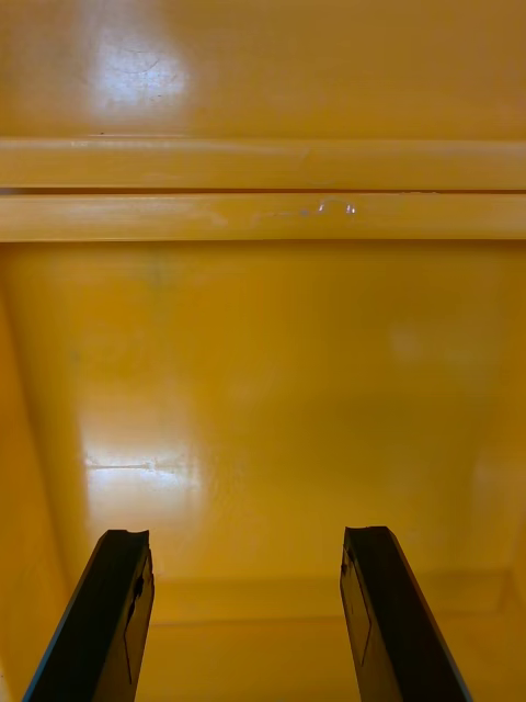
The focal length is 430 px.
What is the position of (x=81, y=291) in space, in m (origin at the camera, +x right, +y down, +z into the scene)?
(-0.086, -0.025, 0.215)

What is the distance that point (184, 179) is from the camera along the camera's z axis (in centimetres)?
13.7

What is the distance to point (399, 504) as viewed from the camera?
267 millimetres

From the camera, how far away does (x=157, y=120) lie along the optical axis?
188 mm

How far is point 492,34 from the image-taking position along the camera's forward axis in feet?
0.59

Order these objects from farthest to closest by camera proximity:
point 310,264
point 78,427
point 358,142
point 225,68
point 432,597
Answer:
1. point 432,597
2. point 78,427
3. point 310,264
4. point 225,68
5. point 358,142

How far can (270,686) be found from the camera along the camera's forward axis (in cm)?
27.2

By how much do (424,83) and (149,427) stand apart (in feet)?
0.71

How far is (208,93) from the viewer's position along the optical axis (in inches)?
7.30

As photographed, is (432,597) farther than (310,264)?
Yes

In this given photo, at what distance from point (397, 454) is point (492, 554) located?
0.362 feet

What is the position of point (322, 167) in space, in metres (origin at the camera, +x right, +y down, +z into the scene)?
(0.022, -0.055, 0.137)

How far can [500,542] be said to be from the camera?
28.1cm

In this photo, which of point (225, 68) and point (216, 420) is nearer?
point (225, 68)

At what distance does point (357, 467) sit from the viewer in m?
0.26

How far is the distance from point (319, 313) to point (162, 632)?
0.819 ft

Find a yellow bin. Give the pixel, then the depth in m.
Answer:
(263,362), 0.231 m

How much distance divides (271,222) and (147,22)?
11.0cm
